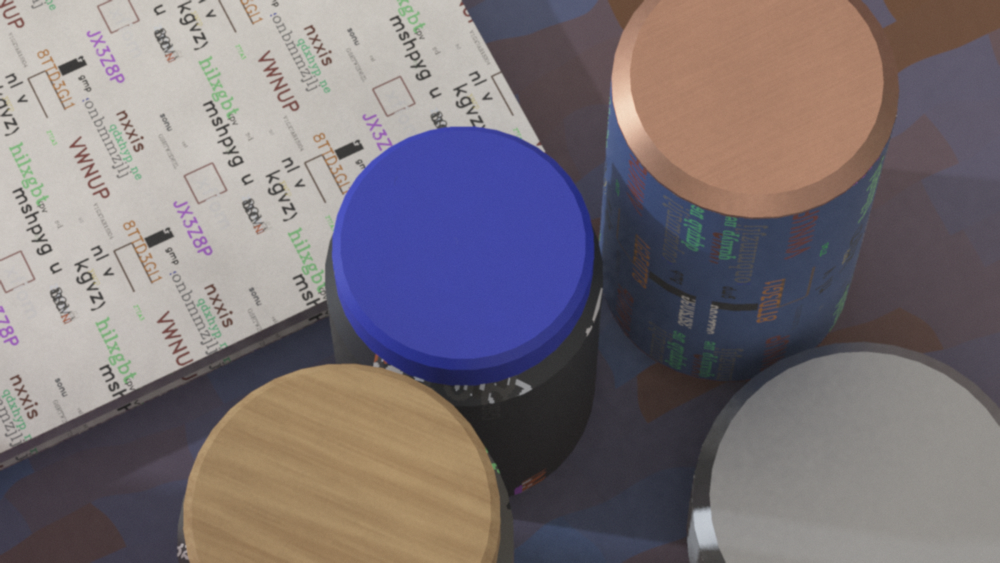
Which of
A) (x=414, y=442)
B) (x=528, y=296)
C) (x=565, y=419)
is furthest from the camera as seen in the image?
(x=565, y=419)

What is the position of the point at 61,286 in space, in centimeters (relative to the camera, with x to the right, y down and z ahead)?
(-11.3, 0.1, 86.0)

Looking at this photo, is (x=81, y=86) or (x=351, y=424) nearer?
(x=351, y=424)

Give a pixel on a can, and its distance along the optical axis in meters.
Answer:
[741,176], 0.752 meters

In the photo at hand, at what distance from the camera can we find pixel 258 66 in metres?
0.883

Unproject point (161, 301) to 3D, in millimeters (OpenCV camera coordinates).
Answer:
(-87, 5, 859)

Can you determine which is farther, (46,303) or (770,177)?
(46,303)

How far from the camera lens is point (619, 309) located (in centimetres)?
85.4

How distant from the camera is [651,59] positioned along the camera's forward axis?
0.763m

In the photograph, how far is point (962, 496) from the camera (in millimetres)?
816

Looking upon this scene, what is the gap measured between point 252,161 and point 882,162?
183 mm

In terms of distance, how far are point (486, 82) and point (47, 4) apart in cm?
11.9

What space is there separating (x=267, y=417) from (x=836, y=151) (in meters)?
0.145

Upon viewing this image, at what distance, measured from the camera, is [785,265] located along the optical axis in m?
0.784

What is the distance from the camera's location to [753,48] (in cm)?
76.4

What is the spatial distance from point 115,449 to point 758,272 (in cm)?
18.1

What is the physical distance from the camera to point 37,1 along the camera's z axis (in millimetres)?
889

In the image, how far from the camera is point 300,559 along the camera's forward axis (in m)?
0.703
